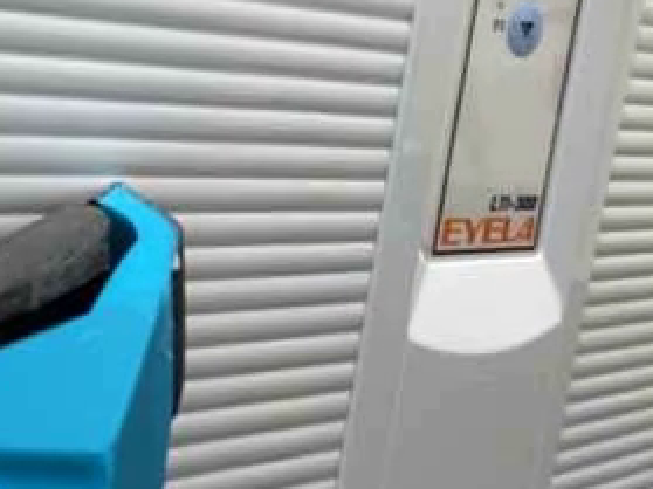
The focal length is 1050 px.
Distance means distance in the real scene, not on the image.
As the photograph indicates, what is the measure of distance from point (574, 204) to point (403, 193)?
0.06m

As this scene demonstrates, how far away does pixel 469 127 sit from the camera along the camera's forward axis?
238 millimetres

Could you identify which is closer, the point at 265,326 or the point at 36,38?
the point at 36,38

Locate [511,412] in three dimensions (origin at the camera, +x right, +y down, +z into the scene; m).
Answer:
(0.045, 0.041, 0.272)

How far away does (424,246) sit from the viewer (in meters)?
0.24

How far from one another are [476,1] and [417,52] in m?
0.02

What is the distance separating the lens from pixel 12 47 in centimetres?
16.6

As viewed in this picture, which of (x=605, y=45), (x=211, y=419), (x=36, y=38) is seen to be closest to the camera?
(x=36, y=38)

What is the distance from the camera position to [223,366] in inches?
8.31

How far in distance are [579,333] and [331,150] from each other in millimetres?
101

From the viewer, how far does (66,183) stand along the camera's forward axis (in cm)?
17.9

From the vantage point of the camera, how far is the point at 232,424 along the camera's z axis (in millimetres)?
217

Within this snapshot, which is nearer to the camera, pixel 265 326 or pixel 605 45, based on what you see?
pixel 265 326

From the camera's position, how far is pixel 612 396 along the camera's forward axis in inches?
11.87

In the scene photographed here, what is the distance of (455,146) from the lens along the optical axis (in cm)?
23.6

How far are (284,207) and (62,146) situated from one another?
5.1 cm

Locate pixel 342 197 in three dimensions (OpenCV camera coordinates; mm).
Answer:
(3, -10, 219)

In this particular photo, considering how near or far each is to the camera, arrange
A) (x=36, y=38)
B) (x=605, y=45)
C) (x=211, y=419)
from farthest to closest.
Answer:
(x=605, y=45) → (x=211, y=419) → (x=36, y=38)

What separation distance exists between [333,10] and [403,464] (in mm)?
108

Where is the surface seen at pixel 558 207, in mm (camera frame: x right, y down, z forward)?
(56, -9, 264)

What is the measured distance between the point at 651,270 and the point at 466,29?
104 millimetres

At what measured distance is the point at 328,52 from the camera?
206 millimetres

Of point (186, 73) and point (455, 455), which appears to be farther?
point (455, 455)
